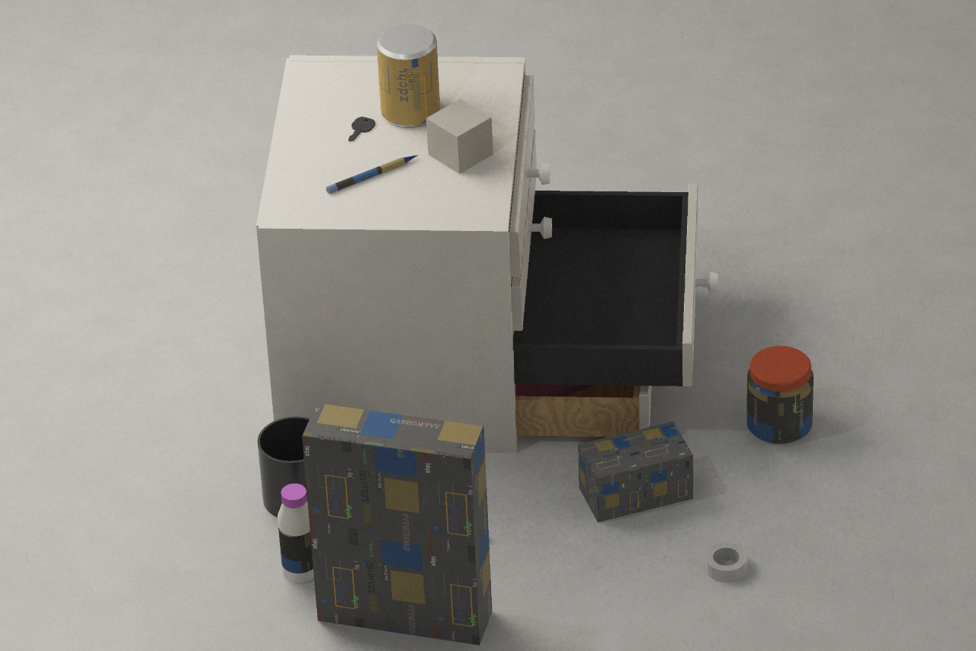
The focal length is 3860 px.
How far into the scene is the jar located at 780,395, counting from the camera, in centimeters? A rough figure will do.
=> 477 cm.
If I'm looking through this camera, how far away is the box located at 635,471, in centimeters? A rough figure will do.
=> 469 cm.
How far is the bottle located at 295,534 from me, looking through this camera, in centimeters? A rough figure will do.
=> 461 cm.
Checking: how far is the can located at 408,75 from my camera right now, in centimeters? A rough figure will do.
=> 473 cm.
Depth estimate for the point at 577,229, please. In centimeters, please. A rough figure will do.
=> 502 cm.
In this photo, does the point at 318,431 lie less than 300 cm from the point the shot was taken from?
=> No.
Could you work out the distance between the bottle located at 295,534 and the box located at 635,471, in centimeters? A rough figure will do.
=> 42 cm.
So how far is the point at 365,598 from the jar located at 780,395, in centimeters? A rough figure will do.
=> 60 cm.
